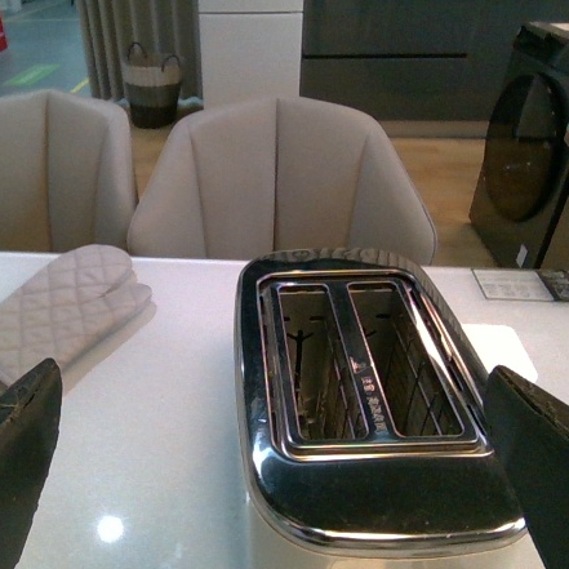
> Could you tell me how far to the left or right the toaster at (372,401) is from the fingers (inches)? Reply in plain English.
Close to 2.9 inches right.
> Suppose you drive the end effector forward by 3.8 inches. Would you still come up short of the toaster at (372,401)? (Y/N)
Y.
